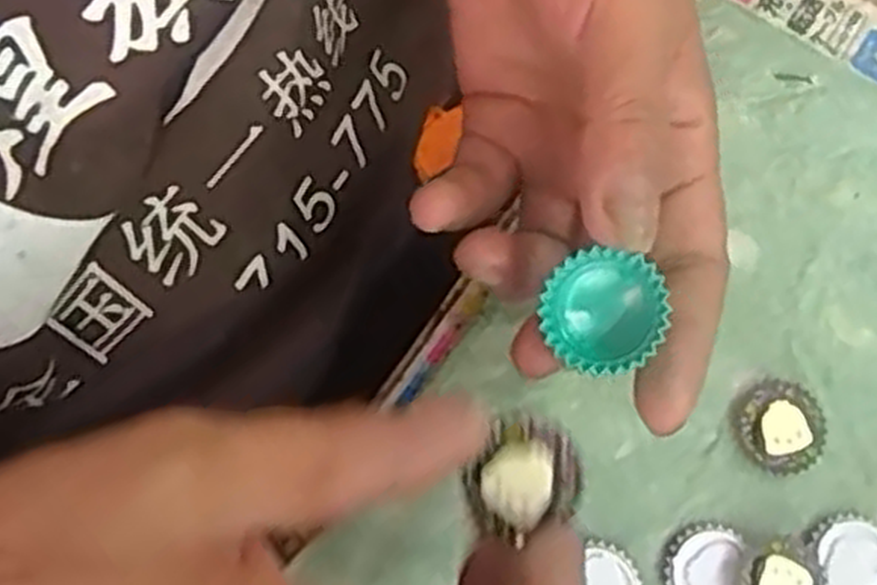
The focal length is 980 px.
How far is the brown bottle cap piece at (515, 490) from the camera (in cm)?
22.6
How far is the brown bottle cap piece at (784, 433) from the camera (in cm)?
31.0
